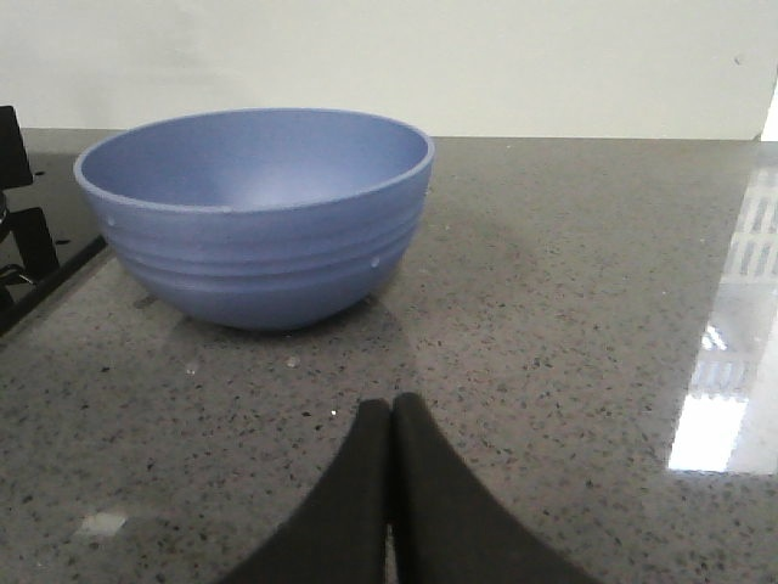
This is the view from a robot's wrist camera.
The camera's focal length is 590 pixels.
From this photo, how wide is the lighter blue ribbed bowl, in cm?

12.0 cm

